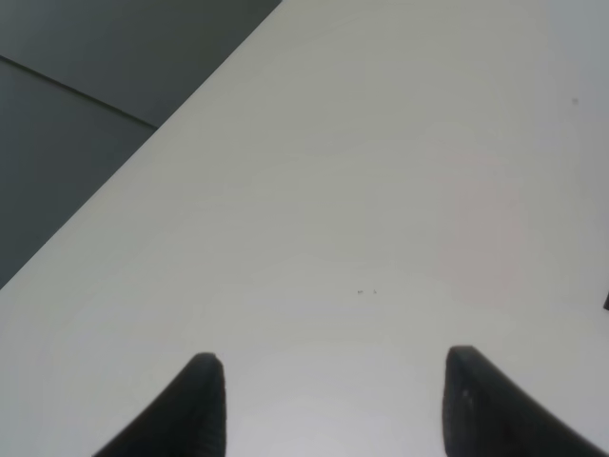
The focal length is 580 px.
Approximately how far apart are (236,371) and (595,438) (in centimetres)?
19.3

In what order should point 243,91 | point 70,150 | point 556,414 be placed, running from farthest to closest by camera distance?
point 70,150, point 243,91, point 556,414

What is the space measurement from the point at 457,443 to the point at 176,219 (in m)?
0.299

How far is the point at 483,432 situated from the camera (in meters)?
0.096

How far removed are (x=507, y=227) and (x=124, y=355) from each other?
25.1cm

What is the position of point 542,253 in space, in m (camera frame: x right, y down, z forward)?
(0.121, 0.014, 0.295)

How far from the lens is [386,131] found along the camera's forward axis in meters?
0.335

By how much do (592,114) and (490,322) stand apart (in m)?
0.117

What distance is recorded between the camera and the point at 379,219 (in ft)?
1.082

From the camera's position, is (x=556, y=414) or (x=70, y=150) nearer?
(x=556, y=414)

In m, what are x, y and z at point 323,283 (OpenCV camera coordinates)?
(0.012, 0.034, 0.338)

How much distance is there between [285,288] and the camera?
34.6 cm

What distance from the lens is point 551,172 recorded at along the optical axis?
0.298 m

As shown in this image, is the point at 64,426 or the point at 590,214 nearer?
the point at 590,214

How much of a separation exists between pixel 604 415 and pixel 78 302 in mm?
325

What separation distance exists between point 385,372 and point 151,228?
0.595 feet

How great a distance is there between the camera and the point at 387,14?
0.343 m

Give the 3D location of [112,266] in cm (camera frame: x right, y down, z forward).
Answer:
(-13.0, 2.8, 39.6)

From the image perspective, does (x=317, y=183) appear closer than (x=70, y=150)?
Yes

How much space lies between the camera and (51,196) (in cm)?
53.0

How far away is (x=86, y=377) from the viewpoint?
1.280 feet

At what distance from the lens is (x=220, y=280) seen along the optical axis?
1.192 ft

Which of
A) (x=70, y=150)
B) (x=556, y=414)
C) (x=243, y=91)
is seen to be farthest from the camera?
(x=70, y=150)
